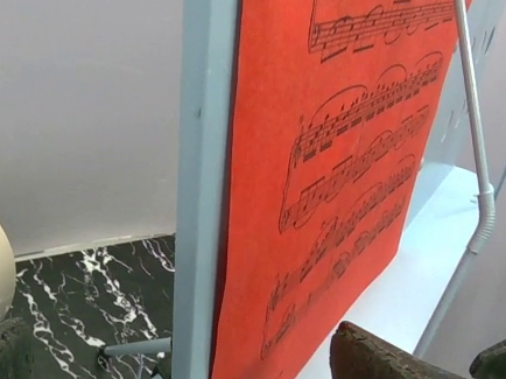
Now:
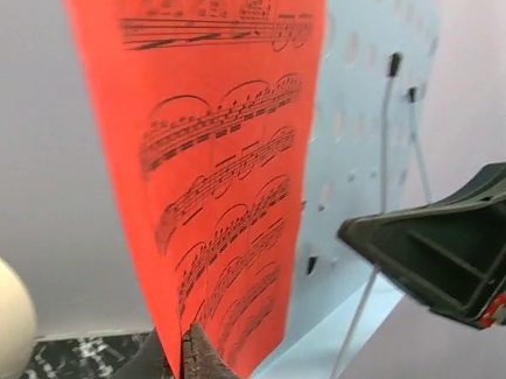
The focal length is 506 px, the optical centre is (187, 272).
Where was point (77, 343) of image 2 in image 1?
[80, 256]
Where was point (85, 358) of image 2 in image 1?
[90, 273]
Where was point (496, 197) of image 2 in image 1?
moved
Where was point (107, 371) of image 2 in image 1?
[116, 287]
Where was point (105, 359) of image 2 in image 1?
[112, 272]
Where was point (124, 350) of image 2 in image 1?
[133, 259]
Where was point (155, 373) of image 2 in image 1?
on the gripper
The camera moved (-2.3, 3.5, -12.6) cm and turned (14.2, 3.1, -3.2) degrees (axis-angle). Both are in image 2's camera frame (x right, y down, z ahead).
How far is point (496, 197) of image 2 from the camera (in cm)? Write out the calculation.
In image 1: it moved, so can't triangulate
Depth by eye ≈ 28.1 cm
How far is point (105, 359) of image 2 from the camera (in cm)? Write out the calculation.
In image 1: (112, 272)
Lens distortion: small
Corrected for the turn = (112, 272) rotated by (-14.2, -3.1, 3.2) degrees = (77, 395)
Disparity in y = 395 − 359 = 36 px
Pixels from centre = 395 − 272 = 123 px
Depth = (focal length × move down − pixels from centre × move ahead) / disparity = (506 × 3.5 − 123 × (-12.6)) / 36 = (1771 − (-1549.8)) / 36 = 3320.8 / 36 = 92.2 cm
